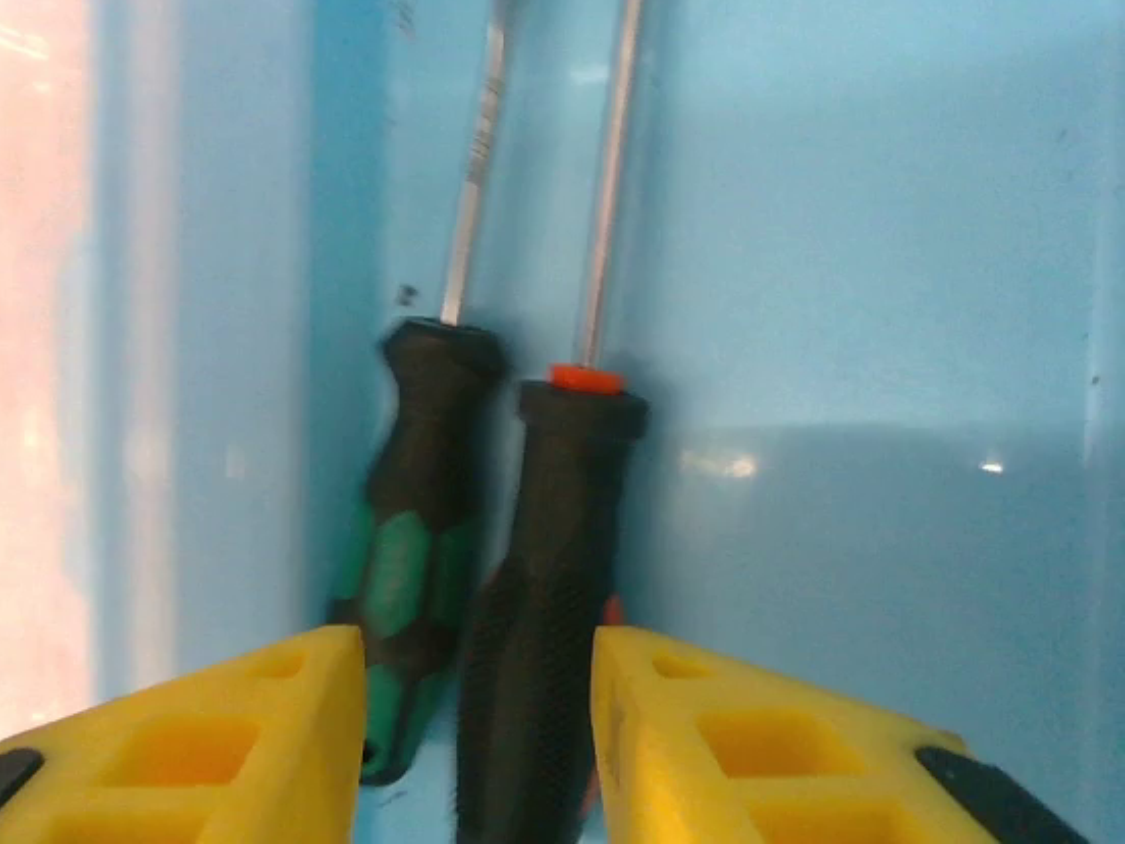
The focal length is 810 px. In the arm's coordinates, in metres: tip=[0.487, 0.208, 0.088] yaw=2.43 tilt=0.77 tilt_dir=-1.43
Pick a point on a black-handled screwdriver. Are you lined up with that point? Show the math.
Black-handled screwdriver: at (545, 559)
Going straight down, the gripper lands at: (699, 557)
Error right in the image: about -0.017 m
Error up in the image: about 0.003 m
Image right, in the arm's axes = (cos(yaw), sin(yaw)) = (cos(2.43), sin(2.43)) = (-0.757, 0.653)
Image up, in the arm's axes = (-sin(yaw), cos(yaw)) = (-0.653, -0.757)
Move = error right * image right + error up * image up = -0.017 * (-0.757, 0.653) + 0.003 * (-0.653, -0.757) = (0.011, -0.013) m
Target = tip + move = (0.487, 0.208) + (0.011, -0.013) = (0.498, 0.195) m
Length of the move = sqrt(0.011^2 + (-0.013)^2) = 0.017 m
Lined up (within 0.02 m)? 0.017 < 0.02, so yes
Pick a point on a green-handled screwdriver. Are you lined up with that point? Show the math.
Green-handled screwdriver: at (412, 539)
Going straight down, the gripper lands at: (699, 557)
Error right in the image: about -0.049 m
Error up in the image: about 0.003 m
Image right, in the arm's axes = (cos(yaw), sin(yaw)) = (cos(2.43), sin(2.43)) = (-0.757, 0.653)
Image up, in the arm's axes = (-sin(yaw), cos(yaw)) = (-0.653, -0.757)
Move = error right * image right + error up * image up = -0.049 * (-0.757, 0.653) + 0.003 * (-0.653, -0.757) = (0.035, -0.034) m
Target = tip + move = (0.487, 0.208) + (0.035, -0.034) = (0.522, 0.174) m
Length of the move = sqrt(0.035^2 + (-0.034)^2) = 0.049 m
Lined up (within 0.02 m)? 0.049 >= 0.02, so no
